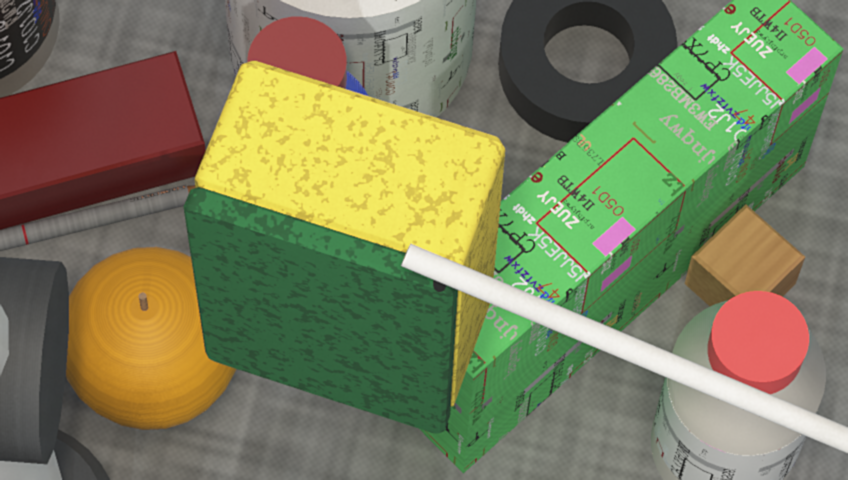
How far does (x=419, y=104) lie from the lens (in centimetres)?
104.7

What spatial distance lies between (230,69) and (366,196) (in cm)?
42.0

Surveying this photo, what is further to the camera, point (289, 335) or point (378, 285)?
point (289, 335)

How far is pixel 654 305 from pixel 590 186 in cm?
10.0

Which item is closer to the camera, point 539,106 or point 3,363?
point 3,363

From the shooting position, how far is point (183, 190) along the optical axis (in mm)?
1056

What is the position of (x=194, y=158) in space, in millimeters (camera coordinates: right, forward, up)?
(-79, 1050, 28)

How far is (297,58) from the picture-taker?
3.017 feet

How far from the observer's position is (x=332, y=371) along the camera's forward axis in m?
0.732

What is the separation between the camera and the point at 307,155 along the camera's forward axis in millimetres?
672

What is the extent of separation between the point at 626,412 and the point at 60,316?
0.852 ft

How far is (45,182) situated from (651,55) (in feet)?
0.707

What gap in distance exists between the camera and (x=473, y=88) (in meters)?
1.081

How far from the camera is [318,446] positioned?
1.028m

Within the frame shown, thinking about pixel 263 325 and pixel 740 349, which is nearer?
pixel 263 325

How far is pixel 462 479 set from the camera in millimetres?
1025

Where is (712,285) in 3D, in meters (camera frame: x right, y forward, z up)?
(0.098, 1.034, -0.015)
